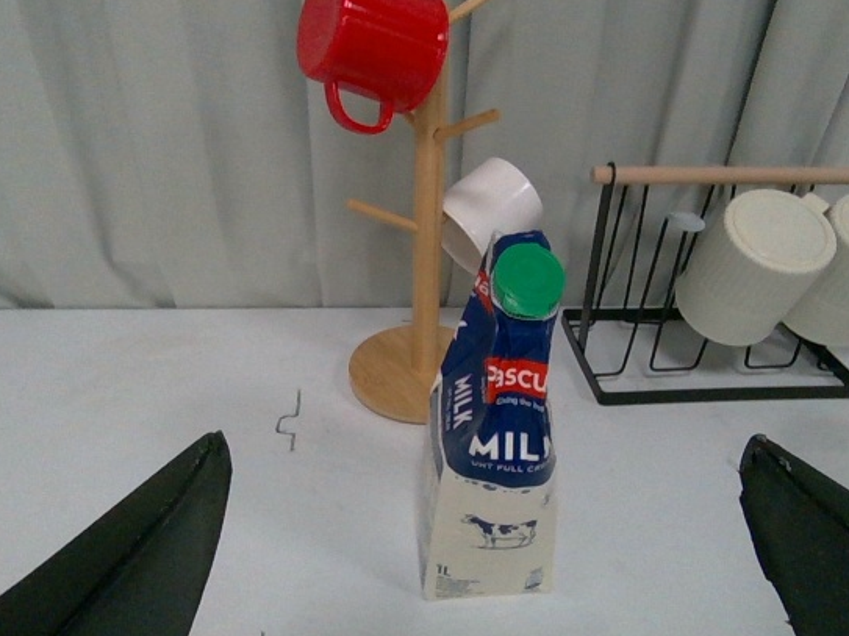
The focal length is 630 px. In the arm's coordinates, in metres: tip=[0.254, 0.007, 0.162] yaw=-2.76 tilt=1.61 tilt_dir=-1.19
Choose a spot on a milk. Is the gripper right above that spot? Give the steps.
Milk: pixel (499, 439)
Spot straight below the gripper: below the picture
Error right in the picture: about 0.032 m
Error up in the picture: about 0.135 m
Picture right, in the arm's axes = (cos(yaw), sin(yaw)) = (cos(-2.76), sin(-2.76)) = (-0.928, -0.372)
Picture up, in the arm's axes = (-sin(yaw), cos(yaw)) = (0.372, -0.928)
Move = error right * picture right + error up * picture up = 0.032 * (-0.928, -0.372) + 0.135 * (0.372, -0.928) = (0.021, -0.137) m
Goal = tip + move = (0.254, 0.007) + (0.021, -0.137) = (0.275, -0.130) m
Distance to move = sqrt(0.021^2 + (-0.137)^2) = 0.139 m
Lined up (within 0.02 m)? 0.139 >= 0.02, so no
